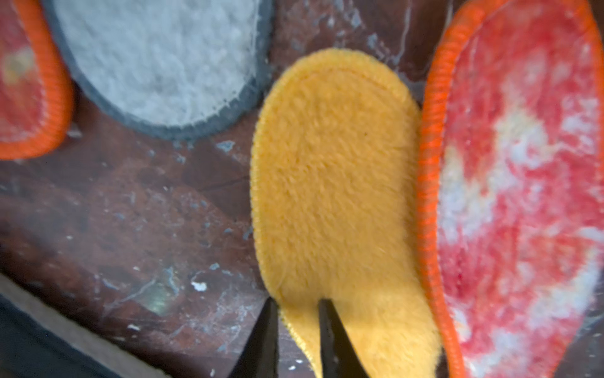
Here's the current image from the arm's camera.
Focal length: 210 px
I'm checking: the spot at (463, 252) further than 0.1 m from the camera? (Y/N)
N.
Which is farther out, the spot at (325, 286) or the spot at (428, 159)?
The spot at (325, 286).
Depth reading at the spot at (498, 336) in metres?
0.085 m.
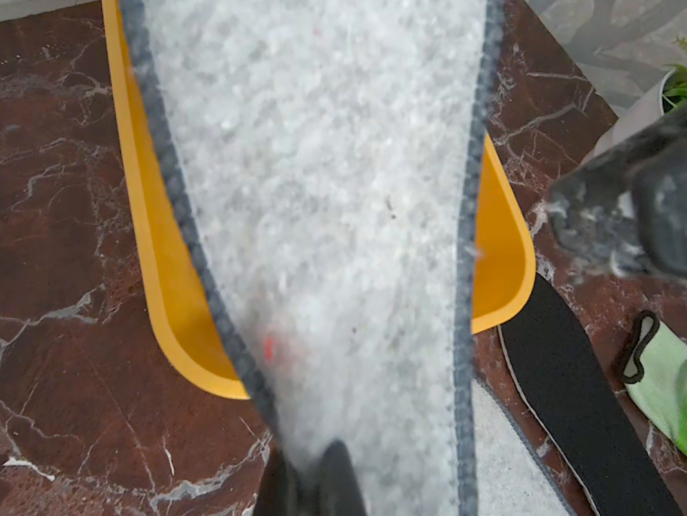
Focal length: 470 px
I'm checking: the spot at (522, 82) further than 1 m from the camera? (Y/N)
N.
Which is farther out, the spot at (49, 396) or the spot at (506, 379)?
The spot at (506, 379).
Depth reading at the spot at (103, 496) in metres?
0.266 m.
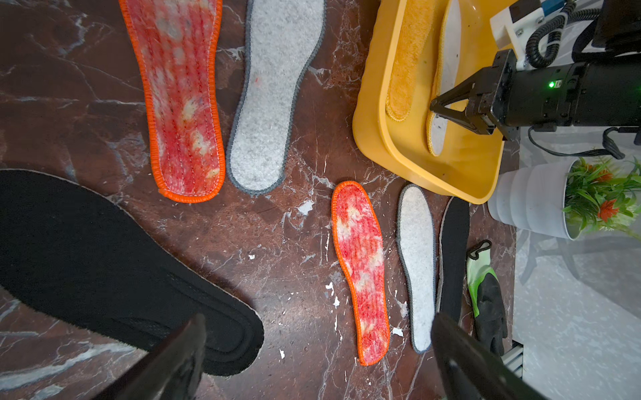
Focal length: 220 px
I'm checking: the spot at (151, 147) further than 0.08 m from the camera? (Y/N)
Y.
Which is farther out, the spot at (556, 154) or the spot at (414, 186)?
The spot at (556, 154).
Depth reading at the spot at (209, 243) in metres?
0.214 m.
